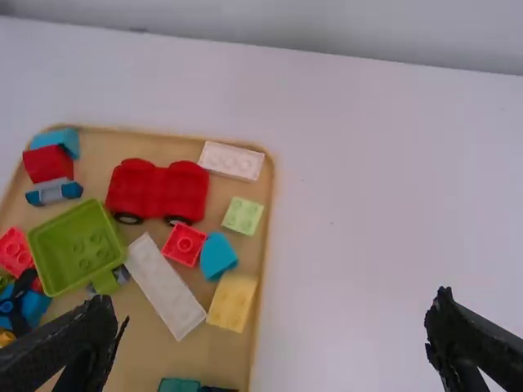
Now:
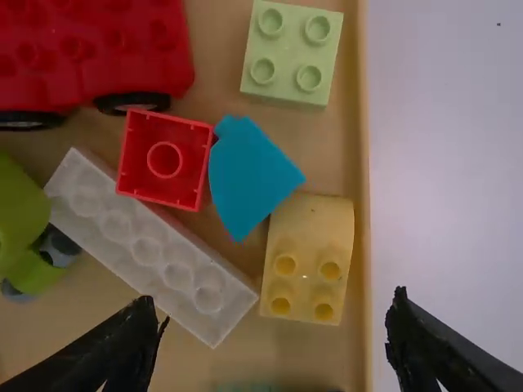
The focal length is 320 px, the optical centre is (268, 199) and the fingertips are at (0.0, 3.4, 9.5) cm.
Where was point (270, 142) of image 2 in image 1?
[229, 243]
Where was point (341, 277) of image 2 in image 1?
[245, 307]
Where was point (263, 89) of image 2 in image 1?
[230, 225]
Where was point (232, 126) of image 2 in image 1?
[215, 235]
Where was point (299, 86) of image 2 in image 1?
[243, 226]
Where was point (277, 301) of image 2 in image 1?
[215, 315]
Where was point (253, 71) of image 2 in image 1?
[228, 218]
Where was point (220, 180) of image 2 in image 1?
[205, 254]
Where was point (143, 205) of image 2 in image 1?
[168, 263]
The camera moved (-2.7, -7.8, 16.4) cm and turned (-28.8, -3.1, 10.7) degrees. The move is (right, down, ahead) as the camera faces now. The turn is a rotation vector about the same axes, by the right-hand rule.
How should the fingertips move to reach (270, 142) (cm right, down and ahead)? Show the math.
Match in image 1: (229, 243)
Lens distortion: small
Corrected for the turn = (229, 243) rotated by (28.8, 3.1, -10.7) degrees = (239, 83)
Parallax in y = 83 − 142 = -59 px
Pixels from centre = 83 − 199 = -116 px
Depth = (focal length × move down − pixels from centre × move ahead) / parallax = (320 × (-7.8) − (-116) × 16.4) / (-59) = (-2496 − (-1902.4)) / (-59) = -593.6 / (-59) = 10.1 cm
Right of the camera = (x − centre x) × depth / focal length = (270 − 268) × 10.1 / 320 = 0.1 cm
Down from the camera = (y − centre y) × depth / focal length = (142 − 199) × 10.1 / 320 = -1.8 cm
From the fingertips = (right, down, depth) − fingertips = (0.1, -1.8, 10.1) − (0.0, 3.4, 9.5) = (0.1, -5.2, 0.6) cm
Between the fingers? no
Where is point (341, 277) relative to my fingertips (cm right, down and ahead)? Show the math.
Match in image 1: (245, 307)
Lens distortion: small
Corrected for the turn = (245, 307) rotated by (28.8, 3.1, -10.7) degrees = (268, 143)
Parallax in y = 143 − 277 = -134 px
Pixels from centre = 143 − 199 = -56 px
Depth = (focal length × move down − pixels from centre × move ahead) / parallax = (320 × (-7.8) − (-56) × 16.4) / (-134) = (-2496 − (-918.4)) / (-134) = -1577.6 / (-134) = 11.8 cm
Right of the camera = (x − centre x) × depth / focal length = (341 − 268) × 11.8 / 320 = 2.7 cm
Down from the camera = (y − centre y) × depth / focal length = (277 − 199) × 11.8 / 320 = 2.9 cm
From the fingertips = (right, down, depth) − fingertips = (2.7, 2.9, 11.8) − (0.0, 3.4, 9.5) = (2.7, -0.5, 2.3) cm
Between the fingers? no
